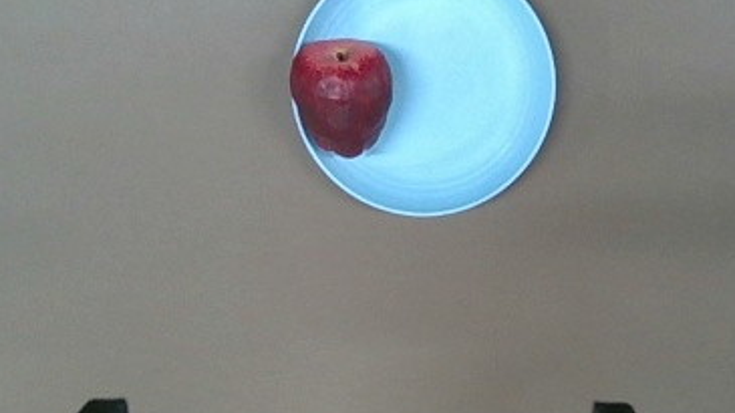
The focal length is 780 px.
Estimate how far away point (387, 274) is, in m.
0.64
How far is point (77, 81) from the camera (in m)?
0.63
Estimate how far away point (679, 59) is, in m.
0.59
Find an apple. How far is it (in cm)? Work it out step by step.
Location: (345, 93)
Edges: (341, 41), (341, 156)
Apparent span = 156 - 41 = 115 px
Real span: about 8.4 cm
Depth = focal length * real span / apparent span = 780 * 8.4 / 115 = 57.0 cm
